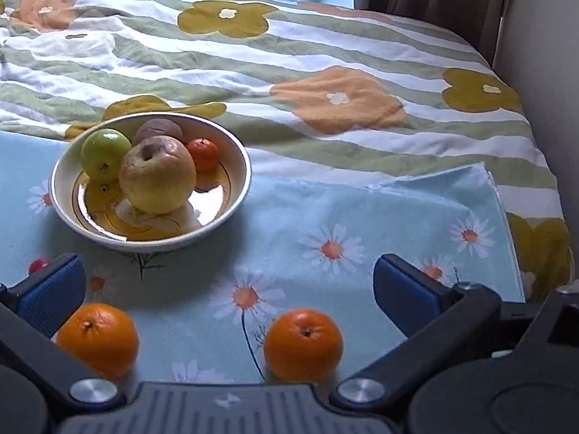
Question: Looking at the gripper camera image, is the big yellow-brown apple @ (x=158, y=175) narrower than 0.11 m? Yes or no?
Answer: Yes

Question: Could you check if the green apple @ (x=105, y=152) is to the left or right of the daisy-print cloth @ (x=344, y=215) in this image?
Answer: left

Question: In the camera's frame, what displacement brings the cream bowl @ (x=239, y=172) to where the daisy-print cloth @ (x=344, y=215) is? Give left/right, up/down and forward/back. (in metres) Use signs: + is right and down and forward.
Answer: (0.104, 0.043, -0.014)

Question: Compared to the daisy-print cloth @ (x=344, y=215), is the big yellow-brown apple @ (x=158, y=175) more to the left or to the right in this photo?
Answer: left

